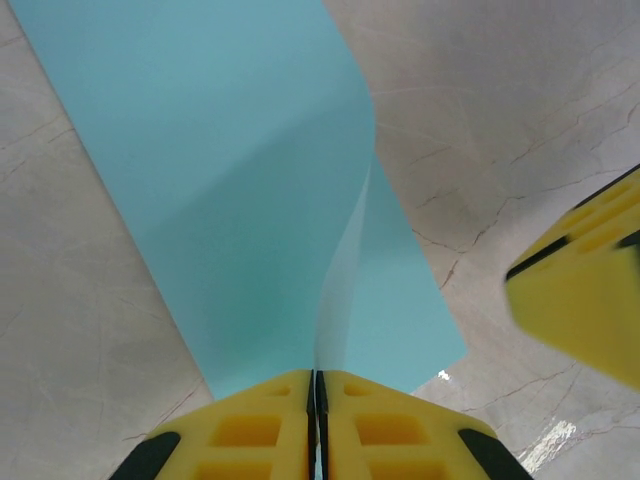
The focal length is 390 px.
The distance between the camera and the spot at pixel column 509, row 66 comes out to 18cm.
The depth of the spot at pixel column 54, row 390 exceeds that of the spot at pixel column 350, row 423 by 5cm.
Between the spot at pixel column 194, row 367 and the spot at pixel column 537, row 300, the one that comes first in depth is the spot at pixel column 537, row 300.
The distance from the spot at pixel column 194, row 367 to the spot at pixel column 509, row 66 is 19cm.
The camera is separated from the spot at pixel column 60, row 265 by 12cm.
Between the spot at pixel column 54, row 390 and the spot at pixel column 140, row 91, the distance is 10cm.
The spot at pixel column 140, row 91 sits 13cm from the camera.
